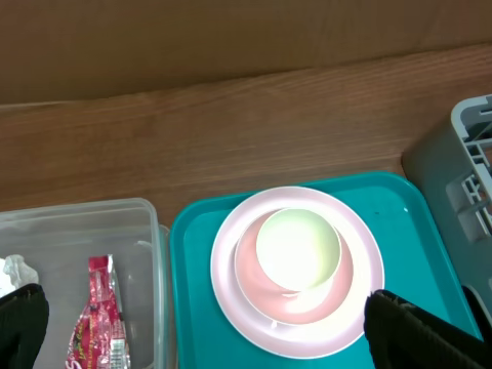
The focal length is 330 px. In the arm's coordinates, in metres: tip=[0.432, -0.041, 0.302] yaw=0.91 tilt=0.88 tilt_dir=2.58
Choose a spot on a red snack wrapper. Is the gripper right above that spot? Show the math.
Red snack wrapper: at (98, 350)
Spot straight below the gripper: (236, 324)
Offset right in the picture ≈ -0.150 m
Offset up in the picture ≈ -0.028 m
Picture right, in the arm's axes = (cos(yaw), sin(yaw)) = (cos(0.91), sin(0.91)) = (0.614, 0.790)
Picture up, in the arm's axes = (-sin(yaw), cos(yaw)) = (-0.790, 0.614)
Move = offset right · picture right + offset up · picture up = -0.150 · (0.614, 0.790) + (-0.028) · (-0.790, 0.614) = (-0.070, -0.136) m
Goal = tip + move = (0.432, -0.041) + (-0.070, -0.136) = (0.362, -0.177) m
Length of the move = √((-0.070)² + (-0.136)²) = 0.153 m
Lined up (within 0.02 m)? 0.153 ≥ 0.02, so no
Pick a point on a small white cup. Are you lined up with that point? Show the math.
Small white cup: at (299, 244)
Spot straight below the gripper: (236, 324)
Offset right in the picture ≈ 0.061 m
Offset up in the picture ≈ 0.066 m
Picture right, in the arm's axes = (cos(yaw), sin(yaw)) = (cos(0.91), sin(0.91)) = (0.614, 0.790)
Picture up, in the arm's axes = (-sin(yaw), cos(yaw)) = (-0.790, 0.614)
Move = offset right · picture right + offset up · picture up = 0.061 · (0.614, 0.790) + 0.066 · (-0.790, 0.614) = (-0.015, 0.089) m
Goal = tip + move = (0.432, -0.041) + (-0.015, 0.089) = (0.417, 0.048) m
Length of the move = √((-0.015)² + 0.089²) = 0.090 m
Lined up (within 0.02 m)? 0.090 ≥ 0.02, so no
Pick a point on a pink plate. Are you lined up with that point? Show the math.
Pink plate: at (308, 341)
Spot straight below the gripper: (236, 324)
Offset right in the picture ≈ 0.073 m
Offset up in the picture ≈ -0.016 m
Picture right, in the arm's axes = (cos(yaw), sin(yaw)) = (cos(0.91), sin(0.91)) = (0.614, 0.790)
Picture up, in the arm's axes = (-sin(yaw), cos(yaw)) = (-0.790, 0.614)
Move = offset right · picture right + offset up · picture up = 0.073 · (0.614, 0.790) + (-0.016) · (-0.790, 0.614) = (0.057, 0.048) m
Goal = tip + move = (0.432, -0.041) + (0.057, 0.048) = (0.489, 0.007) m
Length of the move = √(0.057² + 0.048²) = 0.075 m
Lined up (within 0.02 m)? 0.075 ≥ 0.02, so no
